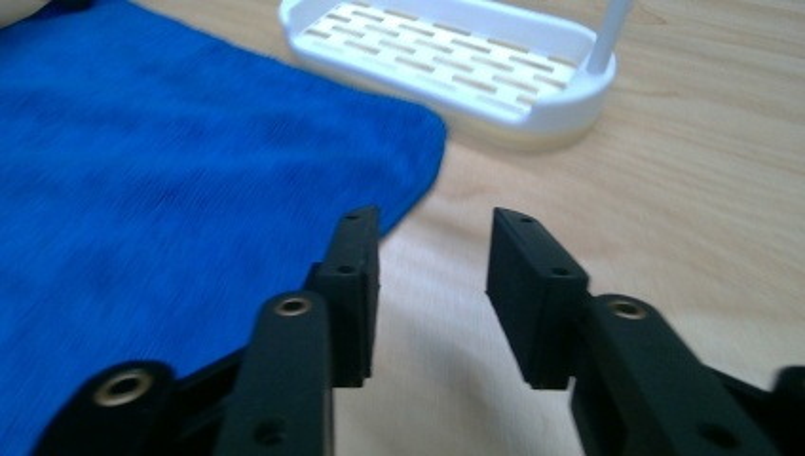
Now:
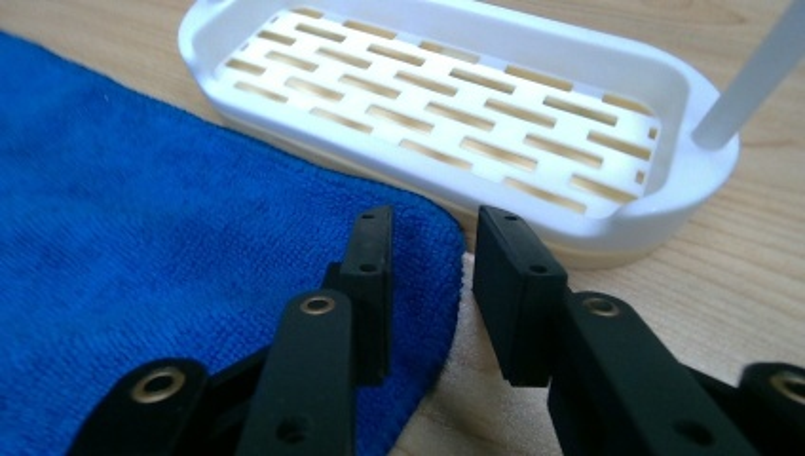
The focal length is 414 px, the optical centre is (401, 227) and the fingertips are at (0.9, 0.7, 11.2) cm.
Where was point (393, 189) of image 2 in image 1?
[405, 102]
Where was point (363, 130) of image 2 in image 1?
[390, 69]
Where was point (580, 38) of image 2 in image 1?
[532, 18]
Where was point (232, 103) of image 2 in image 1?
[309, 50]
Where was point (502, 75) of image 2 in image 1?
[484, 43]
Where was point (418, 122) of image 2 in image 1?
[426, 66]
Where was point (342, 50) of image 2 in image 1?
[381, 26]
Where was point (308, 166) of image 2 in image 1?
[353, 91]
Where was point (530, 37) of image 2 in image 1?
[502, 17]
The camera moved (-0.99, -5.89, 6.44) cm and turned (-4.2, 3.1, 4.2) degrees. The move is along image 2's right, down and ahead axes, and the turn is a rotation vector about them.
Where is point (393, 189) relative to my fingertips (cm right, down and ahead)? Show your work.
In image 1: (405, 102)
Lens distortion: small
With the camera's turn undone = (405, 102) rotated by (4.2, -3.1, -4.2) degrees = (372, 69)
Shift in y = 69 - 189 = -120 px
Pixels from centre = 69 - 227 = -158 px
Depth = (focal length * move down - pixels from centre * move ahead) / shift = (414 * (-5.89) - (-158) * 6.44) / (-120) = (-2438.46 - (-1017.52)) / (-120) = -1420.94 / (-120) = 11.8 cm
Right of the camera = (x - centre x) * depth / focal length = (393 - 401) * 11.8 / 414 = -0.2 cm
Down from the camera = (y - centre y) * depth / focal length = (189 - 227) * 11.8 / 414 = -1.1 cm
Offset = (right, down, depth) - fingertips = (-0.2, -1.1, 11.8) - (0.9, 0.7, 11.2) = (-1.1, -1.8, 0.6) cm
Would closing now pinch that exact spot? maybe
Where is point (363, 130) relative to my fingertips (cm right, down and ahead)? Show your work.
In image 1: (390, 69)
Lens distortion: small
With the camera's turn undone = (390, 69) rotated by (4.2, -3.1, -4.2) degrees = (354, 35)
Shift in y = 35 - 130 = -95 px
Pixels from centre = 35 - 227 = -192 px
Depth = (focal length * move down - pixels from centre * move ahead) / shift = (414 * (-5.89) - (-192) * 6.44) / (-95) = (-2438.46 - (-1236.48)) / (-95) = -1201.98 / (-95) = 12.7 cm
Right of the camera = (x - centre x) * depth / focal length = (363 - 401) * 12.7 / 414 = -1.2 cm
Down from the camera = (y - centre y) * depth / focal length = (130 - 227) * 12.7 / 414 = -3.0 cm
Offset = (right, down, depth) - fingertips = (-1.2, -3.0, 12.7) - (0.9, 0.7, 11.2) = (-2.1, -3.7, 1.5) cm
Would closing now pinch that exact spot? no
